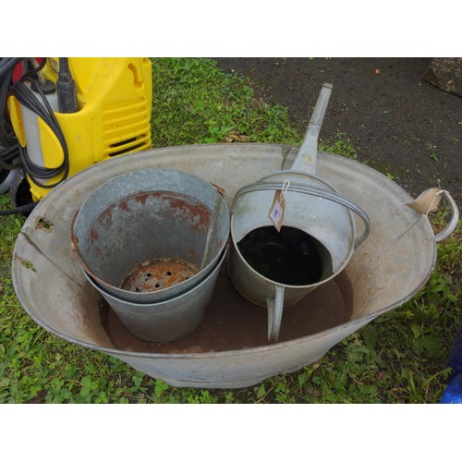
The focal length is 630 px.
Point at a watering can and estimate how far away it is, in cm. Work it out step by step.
Location: (295, 214)
Edges: (269, 340), (332, 87)
Size in pixels = sqrt((332 - 269)^2 + (340 - 87)^2) = 261 px
Physical size ≈ 48.7 cm
Depth = focal length * physical size / size in pixels = 630 * 48.7 / 261 = 117.6 cm
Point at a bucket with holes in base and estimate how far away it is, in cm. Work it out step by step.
Location: (150, 234)
Edges: (76, 254), (227, 215)
Size in pixels = sqrt((227 - 76)^2 + (254 - 215)^2) = 156 px
Physical size ≈ 29.2 cm
Depth = focal length * physical size / size in pixels = 630 * 29.2 / 156 = 117.9 cm
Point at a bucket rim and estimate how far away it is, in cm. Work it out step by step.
Location: (164, 289)
Edges: (76, 258), (227, 208)
Size in pixels = sqrt((227 - 76)^2 + (258 - 208)^2) = 159 px
Physical size ≈ 25.4 cm
Depth = focal length * physical size / size in pixels = 630 * 25.4 / 159 = 100.6 cm
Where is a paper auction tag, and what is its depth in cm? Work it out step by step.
Location: (278, 206)
Edges: (275, 227), (285, 180)
Size in pixels = sqrt((285 - 275)^2 + (227 - 180)^2) = 48 px
Physical size ≈ 8.0 cm
Depth = focal length * physical size / size in pixels = 630 * 8.0 / 48 = 105.0 cm
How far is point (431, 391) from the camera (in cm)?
122.6
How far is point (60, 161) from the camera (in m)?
1.144
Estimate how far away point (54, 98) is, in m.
1.124
